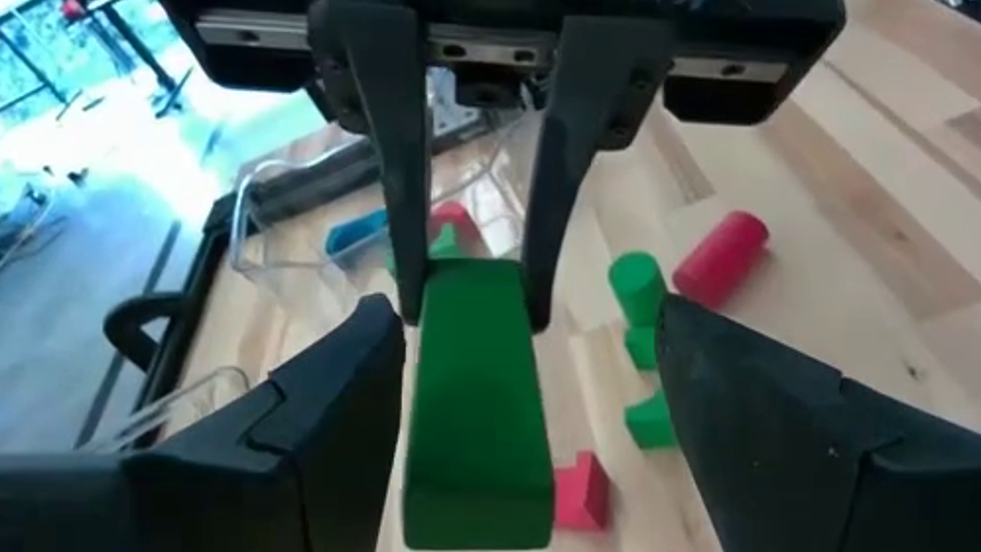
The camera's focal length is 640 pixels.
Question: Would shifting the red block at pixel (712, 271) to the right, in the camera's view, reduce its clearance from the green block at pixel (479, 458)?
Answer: no

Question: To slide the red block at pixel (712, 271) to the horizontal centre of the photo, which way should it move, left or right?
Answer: left

